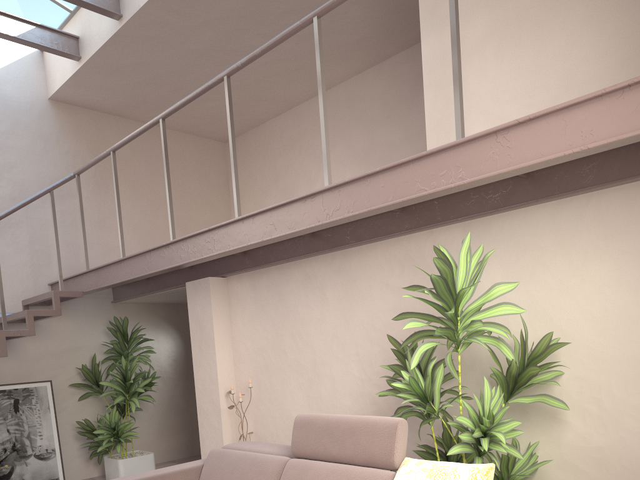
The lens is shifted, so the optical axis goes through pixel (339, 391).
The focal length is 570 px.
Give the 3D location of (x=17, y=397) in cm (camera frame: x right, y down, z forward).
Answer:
(-338, 6, 594)

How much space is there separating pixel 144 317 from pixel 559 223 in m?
5.41

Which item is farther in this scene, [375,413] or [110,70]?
[110,70]

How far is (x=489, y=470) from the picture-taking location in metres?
2.48

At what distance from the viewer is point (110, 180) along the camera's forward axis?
6.76 metres

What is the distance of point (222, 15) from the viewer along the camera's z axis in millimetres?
4932

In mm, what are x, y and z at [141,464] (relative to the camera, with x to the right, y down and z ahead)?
(-2187, 804, 6269)

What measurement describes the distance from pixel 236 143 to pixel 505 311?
20.4 ft

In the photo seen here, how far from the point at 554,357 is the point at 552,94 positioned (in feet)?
4.73

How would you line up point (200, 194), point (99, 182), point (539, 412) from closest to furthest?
1. point (539, 412)
2. point (99, 182)
3. point (200, 194)

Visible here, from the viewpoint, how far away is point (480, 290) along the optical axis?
135 inches

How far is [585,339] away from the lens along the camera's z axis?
3021 millimetres

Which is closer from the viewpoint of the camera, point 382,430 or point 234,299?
point 382,430

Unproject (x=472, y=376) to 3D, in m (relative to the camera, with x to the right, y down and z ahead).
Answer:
(0.83, -0.09, 3.52)

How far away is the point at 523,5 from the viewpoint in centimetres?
316

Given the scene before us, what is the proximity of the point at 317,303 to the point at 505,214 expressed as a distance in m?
1.64

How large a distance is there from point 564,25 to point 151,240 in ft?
17.9

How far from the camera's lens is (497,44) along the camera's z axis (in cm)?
329

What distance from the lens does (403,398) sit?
3.02 m

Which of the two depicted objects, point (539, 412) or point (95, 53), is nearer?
point (539, 412)

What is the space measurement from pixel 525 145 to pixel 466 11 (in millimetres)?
1571

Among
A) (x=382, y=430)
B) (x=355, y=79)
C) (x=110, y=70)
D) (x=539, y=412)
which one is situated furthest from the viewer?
(x=355, y=79)

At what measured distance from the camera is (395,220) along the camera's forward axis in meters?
3.78
